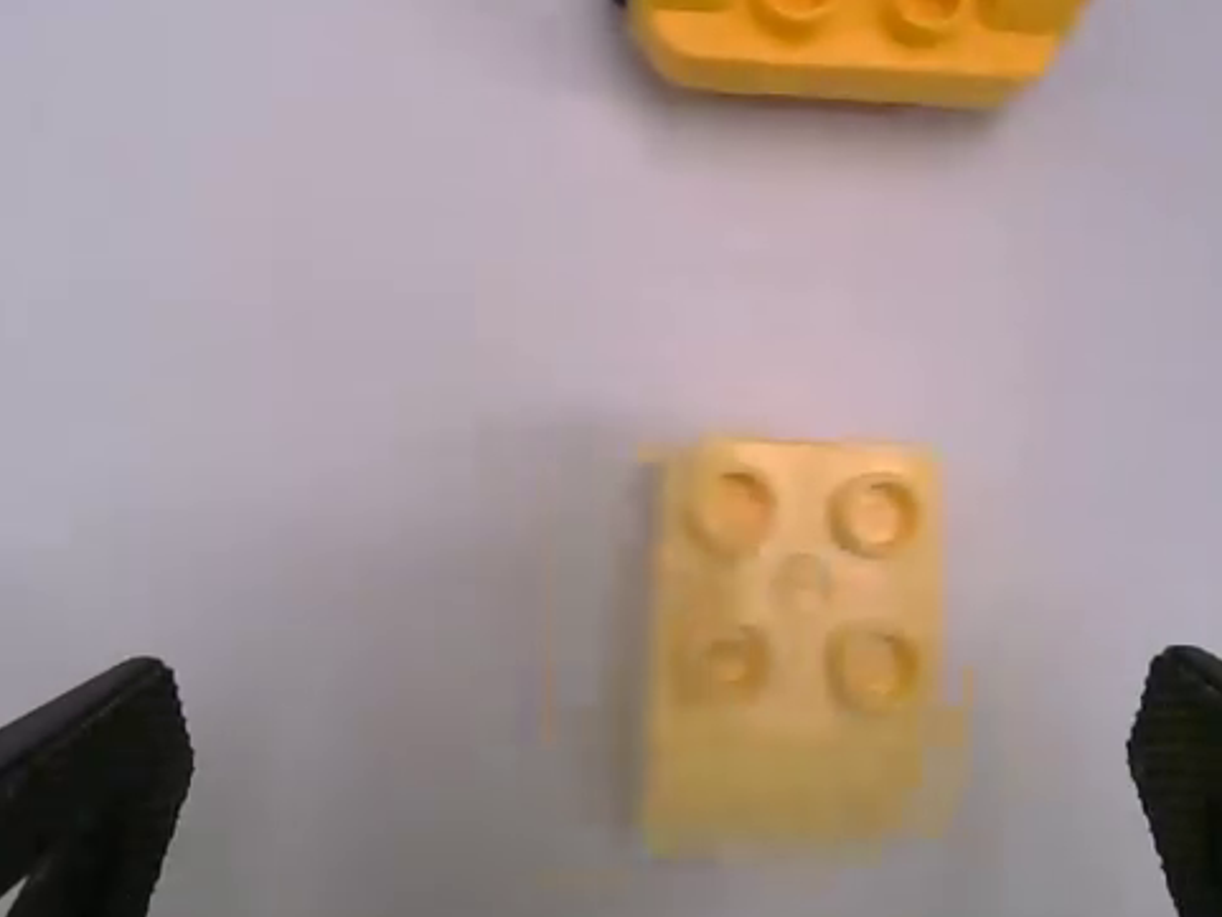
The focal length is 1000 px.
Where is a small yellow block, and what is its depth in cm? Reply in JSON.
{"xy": [804, 646], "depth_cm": 10.7}
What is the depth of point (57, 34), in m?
0.135
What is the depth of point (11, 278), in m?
0.129
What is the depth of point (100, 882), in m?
0.082
